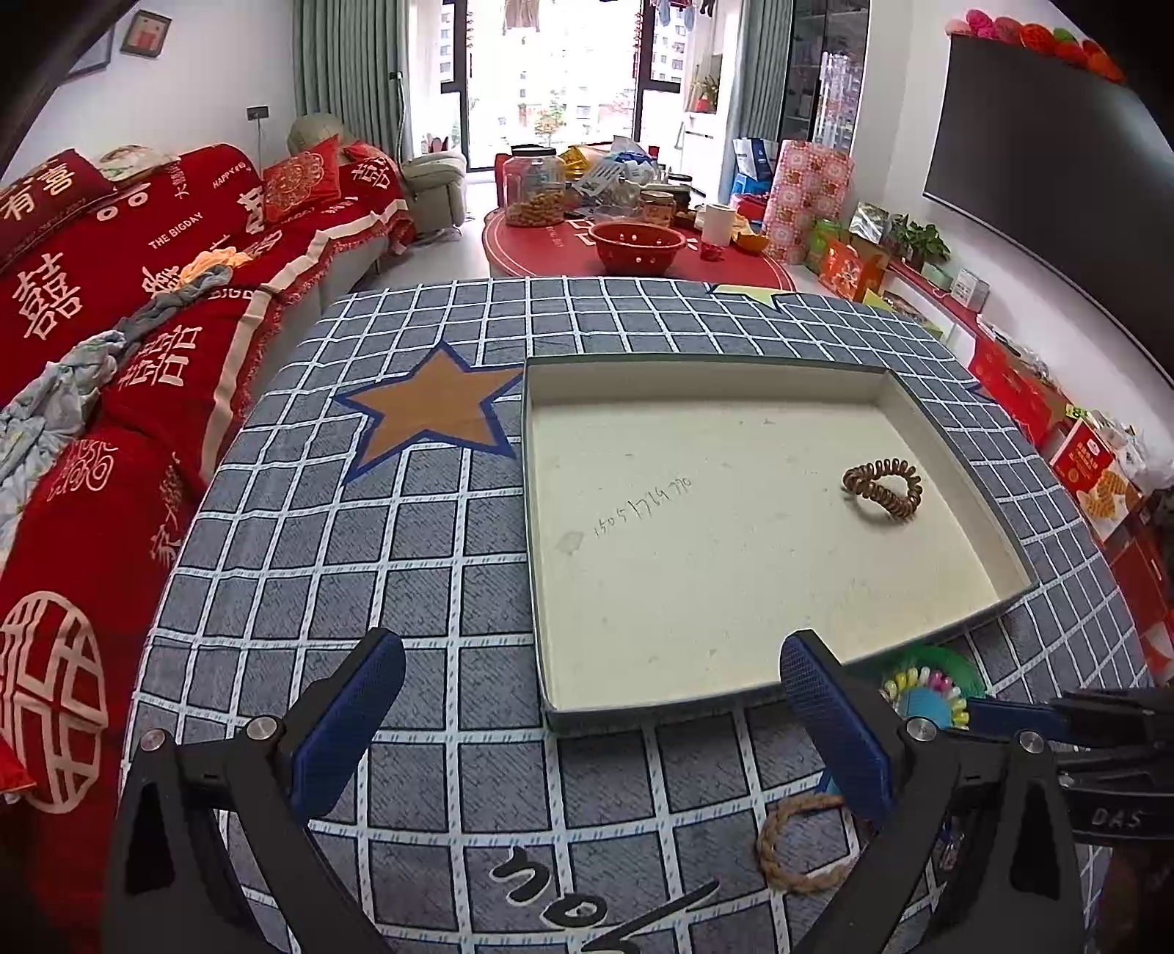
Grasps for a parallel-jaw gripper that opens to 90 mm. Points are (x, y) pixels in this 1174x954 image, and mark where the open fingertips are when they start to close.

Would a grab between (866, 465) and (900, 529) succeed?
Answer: Yes

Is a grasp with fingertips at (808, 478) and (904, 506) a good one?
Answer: No

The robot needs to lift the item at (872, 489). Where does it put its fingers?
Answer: [[861, 460], [905, 534]]

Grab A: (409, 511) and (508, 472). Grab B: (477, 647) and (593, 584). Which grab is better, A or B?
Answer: B

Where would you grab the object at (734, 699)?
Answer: [[501, 591], [565, 561]]

